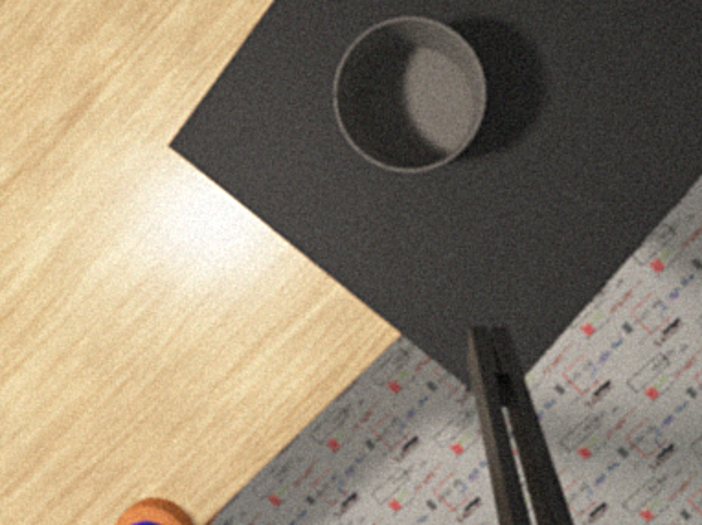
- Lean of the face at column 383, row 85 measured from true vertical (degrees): 90°
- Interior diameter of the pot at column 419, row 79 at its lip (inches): 4.9 inches
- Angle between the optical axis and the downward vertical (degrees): 13°
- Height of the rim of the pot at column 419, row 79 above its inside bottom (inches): 3.6 inches
